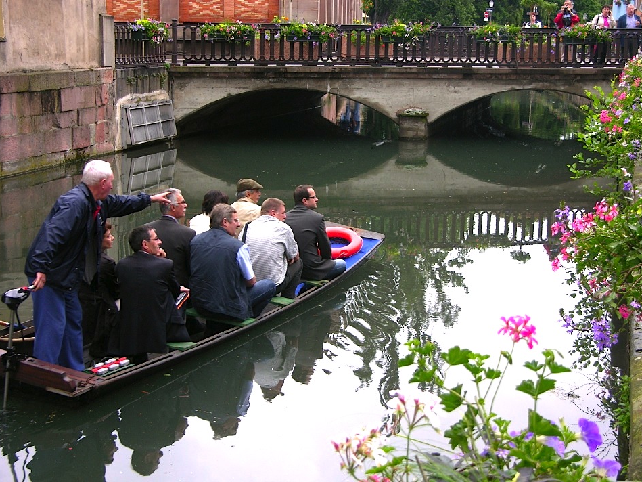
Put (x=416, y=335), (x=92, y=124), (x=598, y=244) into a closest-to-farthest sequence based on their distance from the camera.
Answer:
1. (x=598, y=244)
2. (x=416, y=335)
3. (x=92, y=124)

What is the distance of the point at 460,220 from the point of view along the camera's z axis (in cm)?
1250

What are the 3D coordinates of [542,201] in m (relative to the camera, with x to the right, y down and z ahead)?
(3.32, -0.59, 14.03)

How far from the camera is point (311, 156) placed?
61.4 ft

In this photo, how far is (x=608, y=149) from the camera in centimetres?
894

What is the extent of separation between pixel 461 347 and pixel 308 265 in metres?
1.71

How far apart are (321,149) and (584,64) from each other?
5876 mm

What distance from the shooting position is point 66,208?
5.57 meters

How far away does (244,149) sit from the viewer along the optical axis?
19.4 meters

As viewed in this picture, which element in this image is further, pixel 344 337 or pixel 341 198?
pixel 341 198

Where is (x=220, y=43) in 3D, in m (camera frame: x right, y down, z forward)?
(-2.19, -4.31, 20.45)

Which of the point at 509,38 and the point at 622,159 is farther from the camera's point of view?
the point at 509,38

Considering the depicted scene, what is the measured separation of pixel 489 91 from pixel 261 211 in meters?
13.2

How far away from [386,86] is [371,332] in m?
13.4

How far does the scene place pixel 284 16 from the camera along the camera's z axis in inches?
969

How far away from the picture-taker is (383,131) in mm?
23957

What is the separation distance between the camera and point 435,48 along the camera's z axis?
20022 mm

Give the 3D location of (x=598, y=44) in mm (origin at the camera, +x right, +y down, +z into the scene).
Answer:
(5855, -4148, 19749)

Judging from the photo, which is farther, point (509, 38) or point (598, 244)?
point (509, 38)

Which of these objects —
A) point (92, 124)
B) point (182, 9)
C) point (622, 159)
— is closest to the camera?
point (622, 159)

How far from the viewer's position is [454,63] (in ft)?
66.0

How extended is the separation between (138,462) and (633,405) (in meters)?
2.66

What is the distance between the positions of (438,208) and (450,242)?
2175 millimetres
